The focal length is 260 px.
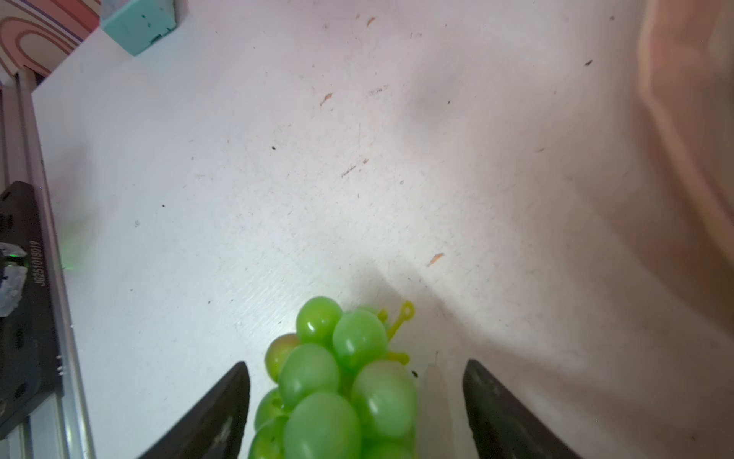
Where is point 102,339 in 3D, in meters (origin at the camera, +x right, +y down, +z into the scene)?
(-0.168, 0.070, 0.171)

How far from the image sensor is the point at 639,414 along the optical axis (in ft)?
0.295

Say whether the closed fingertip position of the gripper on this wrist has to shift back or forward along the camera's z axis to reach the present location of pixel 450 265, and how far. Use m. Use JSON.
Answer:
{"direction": "forward", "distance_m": 0.027}

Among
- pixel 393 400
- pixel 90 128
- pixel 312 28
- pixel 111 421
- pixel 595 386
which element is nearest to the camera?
pixel 393 400

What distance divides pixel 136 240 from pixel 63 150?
167 mm

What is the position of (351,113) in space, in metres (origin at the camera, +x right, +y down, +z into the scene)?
(-0.002, -0.069, 0.165)

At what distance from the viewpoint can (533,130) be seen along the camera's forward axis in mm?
130

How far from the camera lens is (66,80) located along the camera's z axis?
0.979ft

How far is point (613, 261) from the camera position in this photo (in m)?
0.105

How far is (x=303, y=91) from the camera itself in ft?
0.602

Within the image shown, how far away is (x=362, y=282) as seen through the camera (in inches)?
5.16

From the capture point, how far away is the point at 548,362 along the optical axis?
101 mm

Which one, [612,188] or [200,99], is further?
[200,99]

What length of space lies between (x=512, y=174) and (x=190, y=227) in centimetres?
19.8

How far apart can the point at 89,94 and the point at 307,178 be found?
0.971ft

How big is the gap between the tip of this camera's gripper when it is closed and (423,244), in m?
0.065

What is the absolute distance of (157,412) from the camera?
5.67 inches

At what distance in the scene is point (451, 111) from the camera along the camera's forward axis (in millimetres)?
146

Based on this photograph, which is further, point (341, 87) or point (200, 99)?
point (200, 99)

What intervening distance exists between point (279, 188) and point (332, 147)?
0.137ft

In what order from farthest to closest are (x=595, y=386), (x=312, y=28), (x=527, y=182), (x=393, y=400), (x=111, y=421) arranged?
1. (x=312, y=28)
2. (x=111, y=421)
3. (x=527, y=182)
4. (x=595, y=386)
5. (x=393, y=400)

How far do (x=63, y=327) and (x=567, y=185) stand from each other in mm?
324

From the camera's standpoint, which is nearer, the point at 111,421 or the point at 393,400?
the point at 393,400

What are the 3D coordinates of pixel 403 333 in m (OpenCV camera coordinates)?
(0.023, 0.046, 0.119)

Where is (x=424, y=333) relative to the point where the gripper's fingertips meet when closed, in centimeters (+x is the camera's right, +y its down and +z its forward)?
(3.3, -0.6, 2.2)

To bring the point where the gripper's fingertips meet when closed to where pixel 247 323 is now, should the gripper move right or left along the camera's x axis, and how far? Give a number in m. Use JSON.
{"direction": "left", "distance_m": 0.058}

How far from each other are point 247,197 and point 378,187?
8.7 centimetres
